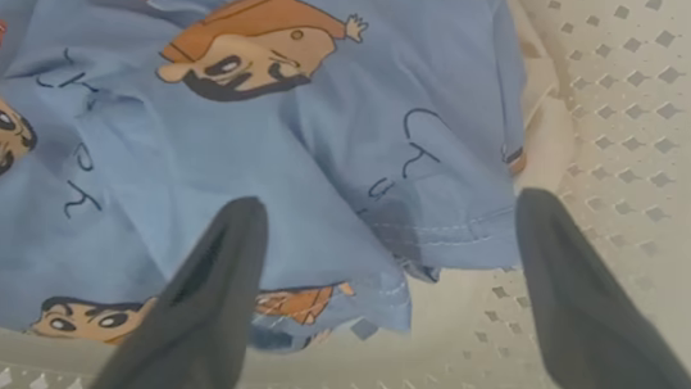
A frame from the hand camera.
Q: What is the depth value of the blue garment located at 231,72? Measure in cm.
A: Roughly 14.9 centimeters.
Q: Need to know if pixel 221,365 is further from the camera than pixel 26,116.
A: no
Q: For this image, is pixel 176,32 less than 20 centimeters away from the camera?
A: yes
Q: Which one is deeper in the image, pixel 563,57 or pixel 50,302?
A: Pixel 563,57, it's more distant.
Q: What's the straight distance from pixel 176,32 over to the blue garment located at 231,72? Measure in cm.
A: I'd say 2.1 centimeters.
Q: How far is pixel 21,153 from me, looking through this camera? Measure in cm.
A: Roughly 19.6 centimeters from the viewpoint.
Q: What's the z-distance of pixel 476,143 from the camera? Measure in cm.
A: Looks like 17.3 centimeters.
